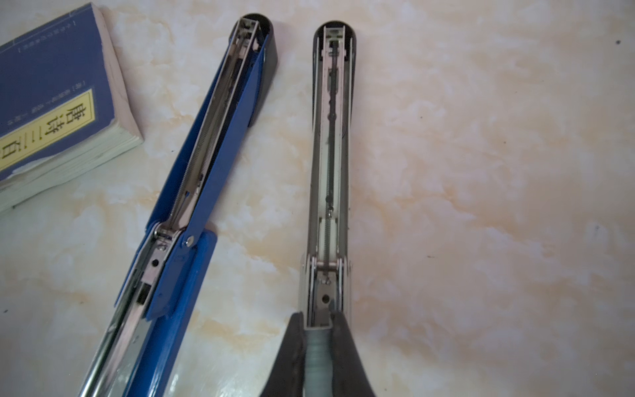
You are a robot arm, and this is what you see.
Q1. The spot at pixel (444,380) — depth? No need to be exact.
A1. Looks like 12 centimetres.

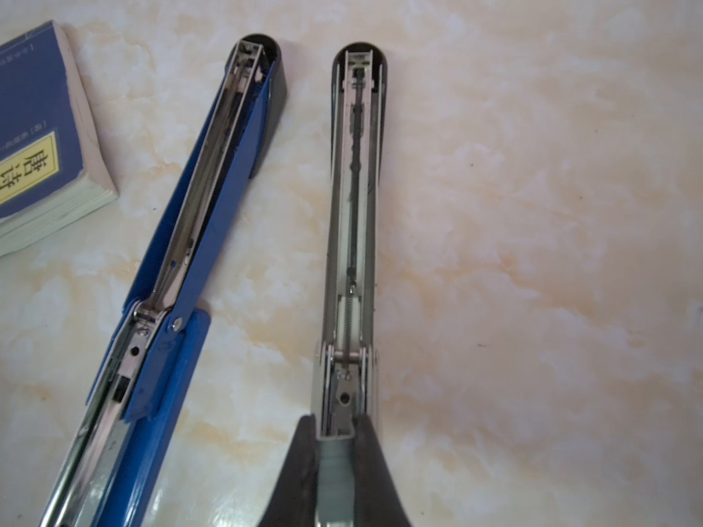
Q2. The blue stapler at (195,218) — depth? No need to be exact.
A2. Looks like 14 centimetres.

